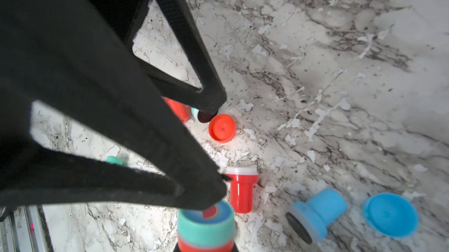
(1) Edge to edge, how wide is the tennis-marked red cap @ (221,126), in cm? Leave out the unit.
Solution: 2.7
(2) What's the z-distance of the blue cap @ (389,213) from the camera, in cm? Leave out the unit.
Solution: 12.3
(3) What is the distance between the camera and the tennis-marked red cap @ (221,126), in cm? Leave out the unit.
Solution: 17.8
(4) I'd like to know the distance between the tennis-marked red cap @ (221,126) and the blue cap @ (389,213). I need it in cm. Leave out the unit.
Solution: 13.7
